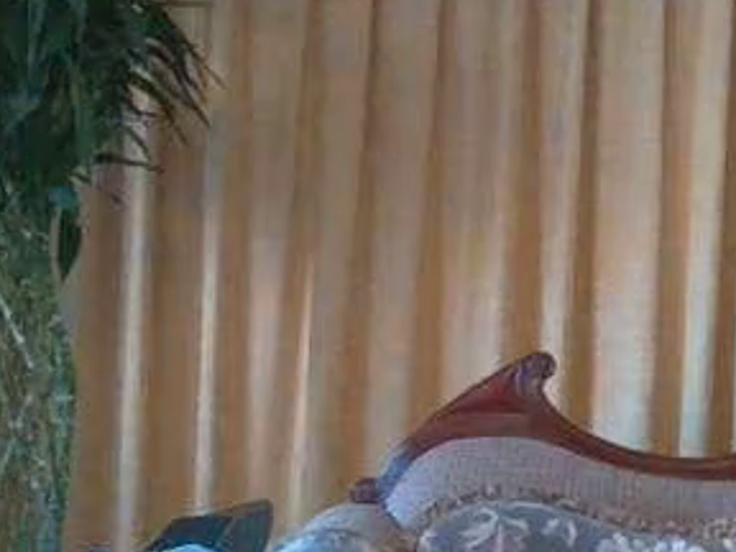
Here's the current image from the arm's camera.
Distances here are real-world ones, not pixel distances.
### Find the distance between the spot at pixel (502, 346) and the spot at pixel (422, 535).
84 centimetres

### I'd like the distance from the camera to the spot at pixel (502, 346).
242 centimetres

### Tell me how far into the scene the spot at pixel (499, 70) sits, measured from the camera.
245 centimetres

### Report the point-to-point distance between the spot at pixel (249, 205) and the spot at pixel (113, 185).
35 centimetres

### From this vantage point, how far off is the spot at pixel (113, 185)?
260 centimetres

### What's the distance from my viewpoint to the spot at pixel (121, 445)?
259 centimetres

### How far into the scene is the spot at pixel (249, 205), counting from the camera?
256 centimetres

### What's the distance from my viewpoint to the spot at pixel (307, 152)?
254 centimetres

